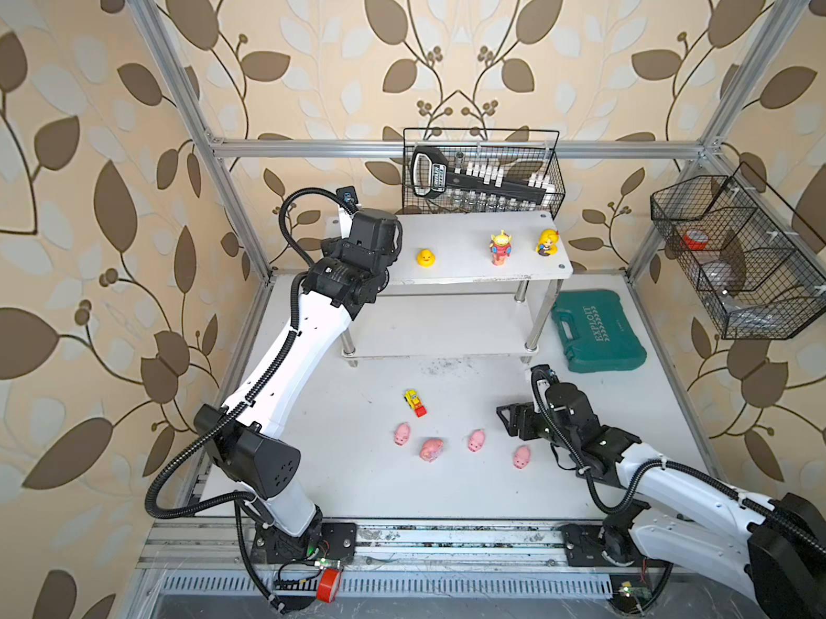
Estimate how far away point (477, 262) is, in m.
0.765
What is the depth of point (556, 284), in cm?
78.3
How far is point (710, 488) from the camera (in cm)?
48.9
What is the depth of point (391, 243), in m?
0.572
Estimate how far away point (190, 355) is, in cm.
89.4
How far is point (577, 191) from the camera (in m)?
1.033
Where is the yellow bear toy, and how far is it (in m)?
(545, 245), 0.761 m
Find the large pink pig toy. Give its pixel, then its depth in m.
(429, 450), 0.824 m
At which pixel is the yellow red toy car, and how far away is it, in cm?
(413, 397), 92.9 cm
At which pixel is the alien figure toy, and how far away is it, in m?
(500, 249), 0.716 m
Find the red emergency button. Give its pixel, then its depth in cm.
(329, 580), 68.2 cm
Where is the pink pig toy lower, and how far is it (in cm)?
(520, 458), 83.8 cm
